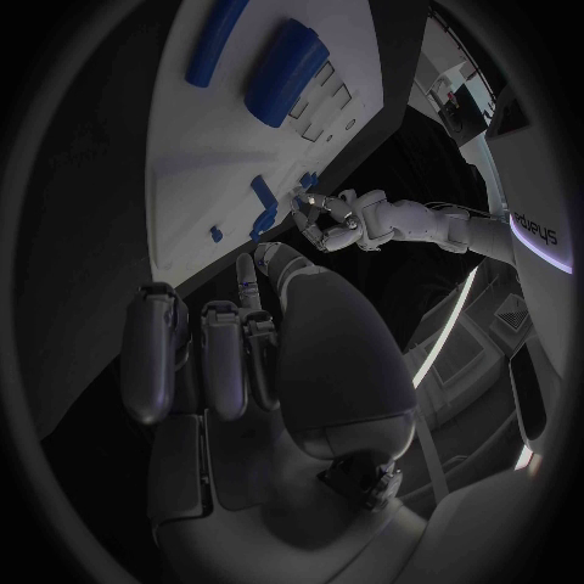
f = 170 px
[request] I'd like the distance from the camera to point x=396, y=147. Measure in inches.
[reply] approximately 47.0 in
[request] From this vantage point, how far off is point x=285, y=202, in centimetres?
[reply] approximately 35.6 cm
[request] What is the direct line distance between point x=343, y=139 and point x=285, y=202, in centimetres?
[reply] approximately 16.9 cm
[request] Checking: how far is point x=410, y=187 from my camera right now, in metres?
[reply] approximately 1.209 m
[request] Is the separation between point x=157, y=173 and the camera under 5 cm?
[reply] nope
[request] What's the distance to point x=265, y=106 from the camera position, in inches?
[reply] approximately 3.1 in
